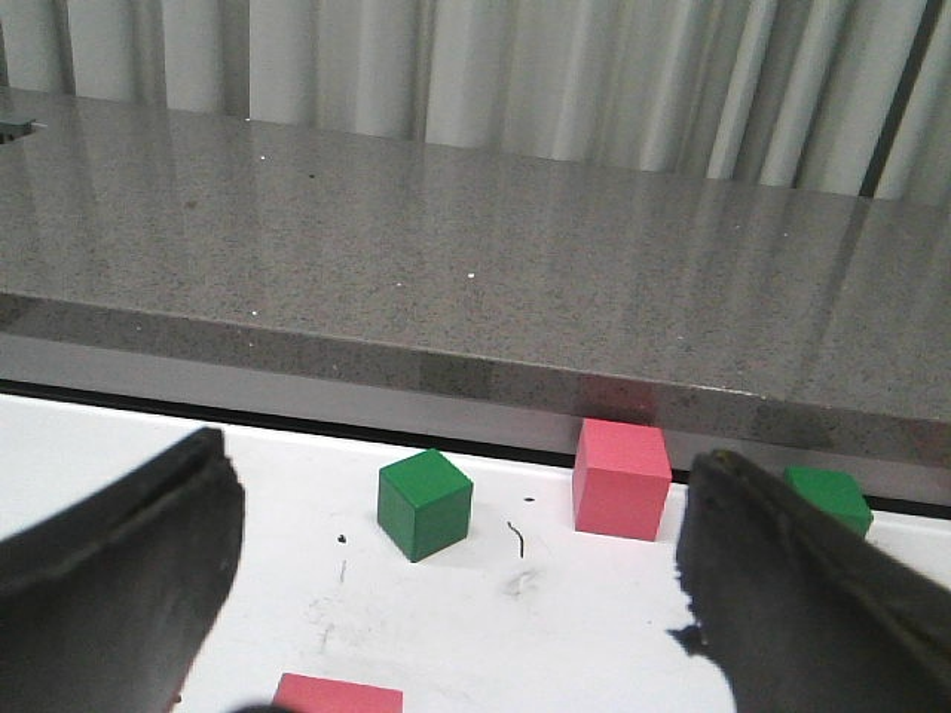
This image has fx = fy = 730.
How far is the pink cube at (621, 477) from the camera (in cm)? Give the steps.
True span: about 8.2 cm
Opposite edges: (613, 535), (629, 425)
Span in the image = sqrt((629 - 613)^2 + (535 - 425)^2) = 111 px
Depth = focal length * true span / span in the image = 730 * 8.2 / 111 = 53.9 cm
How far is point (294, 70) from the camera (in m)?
1.108
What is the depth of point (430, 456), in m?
0.523
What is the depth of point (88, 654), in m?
0.073
